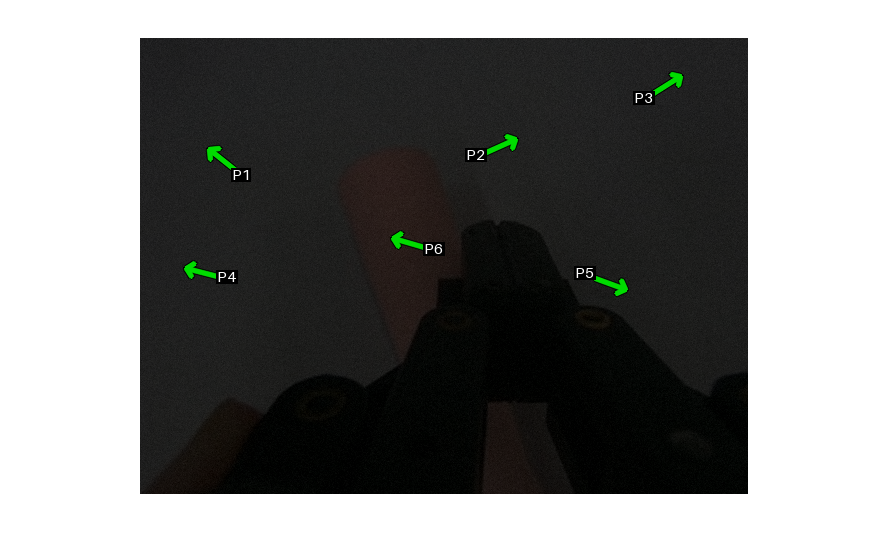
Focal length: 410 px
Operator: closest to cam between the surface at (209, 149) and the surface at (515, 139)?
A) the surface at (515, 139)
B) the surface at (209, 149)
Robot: A
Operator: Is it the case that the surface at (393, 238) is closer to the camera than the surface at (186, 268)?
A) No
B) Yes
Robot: B
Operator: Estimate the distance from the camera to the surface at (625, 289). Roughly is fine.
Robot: 5 inches
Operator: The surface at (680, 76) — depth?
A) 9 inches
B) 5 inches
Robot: B
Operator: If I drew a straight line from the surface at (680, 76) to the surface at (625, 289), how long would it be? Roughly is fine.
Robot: 3 inches
